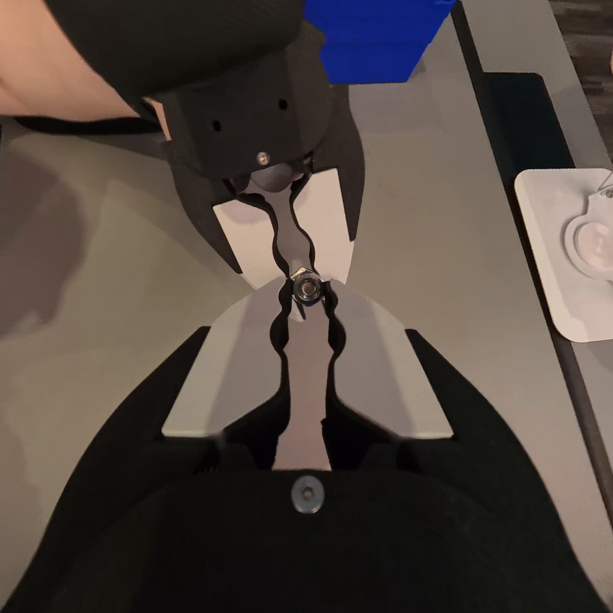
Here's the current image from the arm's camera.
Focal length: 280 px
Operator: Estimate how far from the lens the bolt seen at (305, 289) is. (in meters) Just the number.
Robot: 0.139
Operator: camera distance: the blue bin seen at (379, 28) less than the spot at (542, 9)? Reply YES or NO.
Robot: YES.
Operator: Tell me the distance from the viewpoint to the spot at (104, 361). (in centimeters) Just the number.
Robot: 26.2
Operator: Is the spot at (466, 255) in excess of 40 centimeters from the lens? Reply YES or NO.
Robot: NO.
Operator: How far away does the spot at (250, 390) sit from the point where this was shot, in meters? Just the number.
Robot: 0.072
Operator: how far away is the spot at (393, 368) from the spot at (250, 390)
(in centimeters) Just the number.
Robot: 4.0
